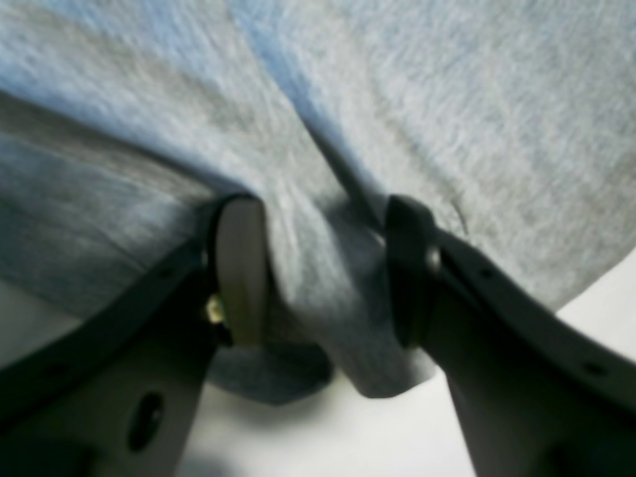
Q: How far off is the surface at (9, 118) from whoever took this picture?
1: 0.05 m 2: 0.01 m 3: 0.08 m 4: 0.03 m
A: 3
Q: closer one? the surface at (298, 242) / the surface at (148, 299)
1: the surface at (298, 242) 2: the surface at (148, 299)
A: 2
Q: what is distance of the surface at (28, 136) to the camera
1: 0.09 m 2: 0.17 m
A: 1
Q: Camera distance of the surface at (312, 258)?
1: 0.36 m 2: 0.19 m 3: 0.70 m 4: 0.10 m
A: 4
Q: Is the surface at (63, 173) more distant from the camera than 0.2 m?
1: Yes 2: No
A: 2
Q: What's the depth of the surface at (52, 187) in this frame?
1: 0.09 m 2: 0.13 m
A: 1
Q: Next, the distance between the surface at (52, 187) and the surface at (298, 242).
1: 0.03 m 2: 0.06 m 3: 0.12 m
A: 2
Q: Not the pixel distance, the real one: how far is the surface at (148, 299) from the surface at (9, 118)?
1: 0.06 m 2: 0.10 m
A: 1
